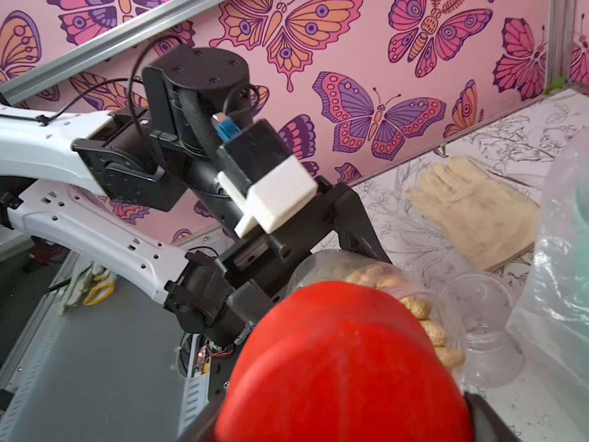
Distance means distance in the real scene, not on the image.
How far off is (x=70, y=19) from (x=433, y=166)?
25.58 inches

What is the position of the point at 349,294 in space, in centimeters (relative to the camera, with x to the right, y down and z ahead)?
(1.7, 2.0, 9.7)

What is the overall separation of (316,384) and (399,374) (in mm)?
20

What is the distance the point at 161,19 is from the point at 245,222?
19.74 inches

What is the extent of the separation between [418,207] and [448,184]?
69mm

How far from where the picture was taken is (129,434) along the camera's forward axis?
540 millimetres

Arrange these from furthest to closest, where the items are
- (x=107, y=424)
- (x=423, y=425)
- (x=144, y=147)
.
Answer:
(x=107, y=424)
(x=144, y=147)
(x=423, y=425)

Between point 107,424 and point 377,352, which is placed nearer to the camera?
point 377,352

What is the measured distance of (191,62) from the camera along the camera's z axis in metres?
0.249

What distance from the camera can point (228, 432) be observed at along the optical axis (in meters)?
0.081

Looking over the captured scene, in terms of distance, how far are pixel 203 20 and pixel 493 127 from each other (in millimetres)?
569

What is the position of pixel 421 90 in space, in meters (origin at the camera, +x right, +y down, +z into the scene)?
(0.272, -0.257, 0.689)

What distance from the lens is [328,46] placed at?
63.2 centimetres

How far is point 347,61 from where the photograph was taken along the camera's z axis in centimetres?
64.9

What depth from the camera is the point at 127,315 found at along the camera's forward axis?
74.6cm

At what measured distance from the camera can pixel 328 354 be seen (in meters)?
0.079

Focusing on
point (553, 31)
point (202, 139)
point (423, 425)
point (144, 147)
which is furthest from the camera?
point (553, 31)

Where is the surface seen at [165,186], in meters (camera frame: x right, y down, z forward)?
(-0.106, -0.027, 0.309)

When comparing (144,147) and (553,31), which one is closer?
(144,147)

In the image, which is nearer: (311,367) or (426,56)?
(311,367)

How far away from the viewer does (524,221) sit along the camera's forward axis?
45.8cm

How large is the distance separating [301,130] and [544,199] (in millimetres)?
590

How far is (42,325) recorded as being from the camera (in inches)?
33.73
